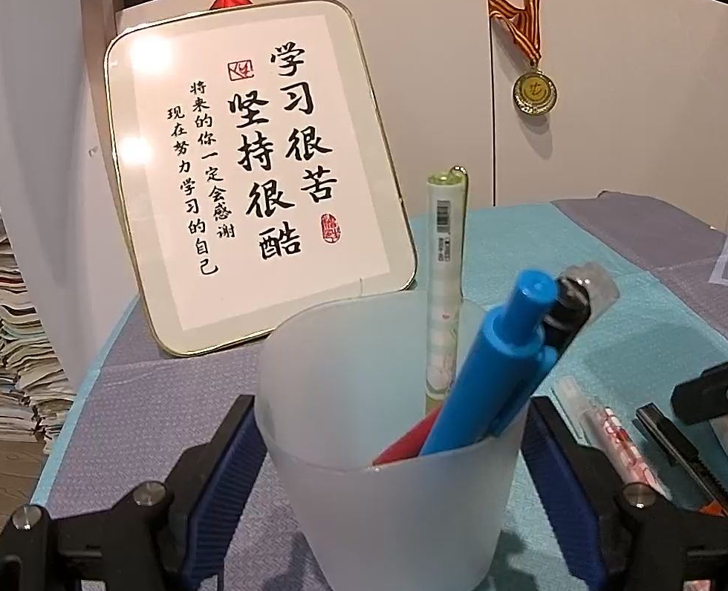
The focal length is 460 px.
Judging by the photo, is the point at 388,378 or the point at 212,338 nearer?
the point at 388,378

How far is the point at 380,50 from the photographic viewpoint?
0.539 m

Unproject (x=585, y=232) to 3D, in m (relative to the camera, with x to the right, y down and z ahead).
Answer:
(0.210, -0.061, 0.396)

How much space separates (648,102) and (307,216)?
0.615 meters

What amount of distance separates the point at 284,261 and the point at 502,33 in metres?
0.474

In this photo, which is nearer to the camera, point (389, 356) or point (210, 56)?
point (389, 356)

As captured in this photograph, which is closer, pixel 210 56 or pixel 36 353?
pixel 210 56

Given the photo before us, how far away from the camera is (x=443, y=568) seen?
0.114 m

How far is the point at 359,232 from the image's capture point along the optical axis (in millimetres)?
316

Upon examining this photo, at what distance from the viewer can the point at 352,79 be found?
0.313 metres

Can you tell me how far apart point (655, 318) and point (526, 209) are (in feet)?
0.732

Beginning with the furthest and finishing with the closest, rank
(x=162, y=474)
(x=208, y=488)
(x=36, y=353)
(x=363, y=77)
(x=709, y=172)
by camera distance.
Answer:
(x=36, y=353), (x=709, y=172), (x=363, y=77), (x=162, y=474), (x=208, y=488)

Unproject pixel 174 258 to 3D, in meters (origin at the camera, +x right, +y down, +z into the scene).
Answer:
(-0.124, -0.024, 0.280)

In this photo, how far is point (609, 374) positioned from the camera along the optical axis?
0.229 m

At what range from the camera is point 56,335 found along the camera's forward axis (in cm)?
65.0

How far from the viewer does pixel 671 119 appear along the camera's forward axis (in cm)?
59.0

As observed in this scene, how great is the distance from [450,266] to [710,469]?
169mm

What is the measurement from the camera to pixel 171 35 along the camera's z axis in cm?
27.1

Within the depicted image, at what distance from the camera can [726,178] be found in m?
0.644

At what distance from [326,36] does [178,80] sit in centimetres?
11.5

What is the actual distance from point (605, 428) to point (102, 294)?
0.677 m

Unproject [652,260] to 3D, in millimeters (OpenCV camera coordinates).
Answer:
(248, -30, 335)

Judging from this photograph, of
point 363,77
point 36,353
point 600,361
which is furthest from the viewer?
point 36,353
